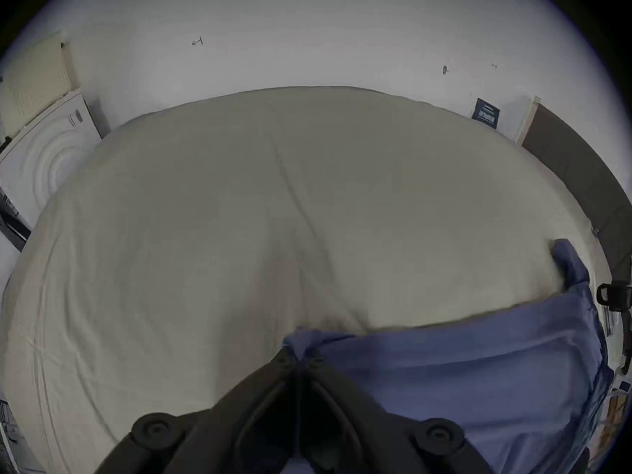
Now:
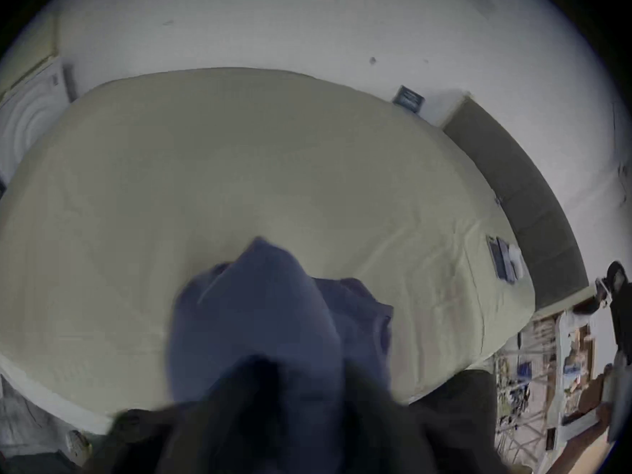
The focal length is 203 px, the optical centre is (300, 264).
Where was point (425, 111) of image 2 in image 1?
[502, 125]
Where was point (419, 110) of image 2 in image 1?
[496, 124]
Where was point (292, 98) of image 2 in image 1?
[400, 127]
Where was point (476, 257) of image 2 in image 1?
out of view
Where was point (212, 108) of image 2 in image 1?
[303, 144]
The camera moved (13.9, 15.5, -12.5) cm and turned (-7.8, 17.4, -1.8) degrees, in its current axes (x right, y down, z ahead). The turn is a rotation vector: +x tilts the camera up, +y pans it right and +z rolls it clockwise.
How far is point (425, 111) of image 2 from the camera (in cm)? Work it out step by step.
Same point in image 1: (502, 125)
Lens distortion: too large to triangulate
Depth by eye ≈ 82.5 cm
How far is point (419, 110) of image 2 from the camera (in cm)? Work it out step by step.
Same point in image 1: (496, 124)
Lens distortion: too large to triangulate
Depth by eye ≈ 82.5 cm
